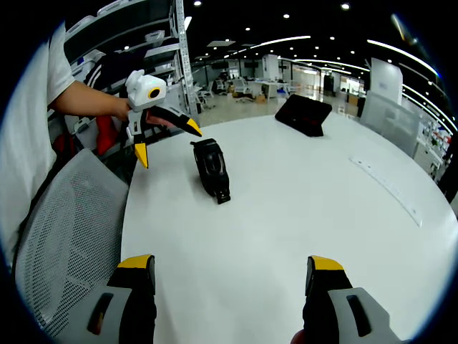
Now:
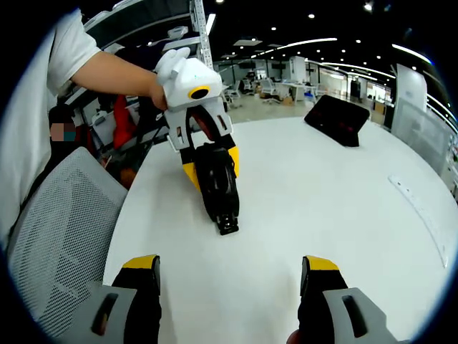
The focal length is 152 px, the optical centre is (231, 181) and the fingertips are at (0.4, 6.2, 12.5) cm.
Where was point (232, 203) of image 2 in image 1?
[224, 181]
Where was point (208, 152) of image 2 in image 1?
[203, 145]
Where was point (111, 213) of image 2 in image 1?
[117, 207]
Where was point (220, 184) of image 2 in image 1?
[215, 166]
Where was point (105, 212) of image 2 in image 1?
[111, 206]
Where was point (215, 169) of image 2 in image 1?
[211, 157]
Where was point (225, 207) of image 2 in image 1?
[220, 184]
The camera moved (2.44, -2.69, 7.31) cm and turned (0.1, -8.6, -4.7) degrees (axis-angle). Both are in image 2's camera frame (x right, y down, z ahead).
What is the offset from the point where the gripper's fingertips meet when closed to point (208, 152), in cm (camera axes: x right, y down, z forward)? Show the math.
In image 1: (203, 145)
Lens distortion: small
Without the rotation = (203, 145) rotated by (-0.1, 8.6, 4.7) degrees = (229, 145)
Disparity in x = 229 − 208 = 21 px
Pixels from centre = 229 − 231 = -2 px
Depth = (focal length × move right − pixels from centre × move ahead) / disparity = (152 × 2.44 − (-2) × 7.31) / 21 = (370.88 − (-14.62)) / 21 = 385.5 / 21 = 18.4 cm
Right of the camera ≈ -2.8 cm
Down from the camera ≈ -3.7 cm
From the fingertips = (right, down, depth) − fingertips = (-2.8, -3.7, 18.4) − (0.4, 6.2, 12.5) = (-3.2, -9.9, 5.9) cm
Between the fingers? no
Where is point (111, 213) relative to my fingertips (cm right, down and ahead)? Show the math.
In image 1: (117, 207)
Lens distortion: too large to triangulate
Estimated depth ≈ 23.2 cm
Right of the camera ≈ -24.2 cm
Down from the camera ≈ 6.5 cm
From the fingertips = (right, down, depth) − fingertips = (-24.2, 6.5, 23.2) − (0.4, 6.2, 12.5) = (-24.6, 0.3, 10.7) cm
Between the fingers? no
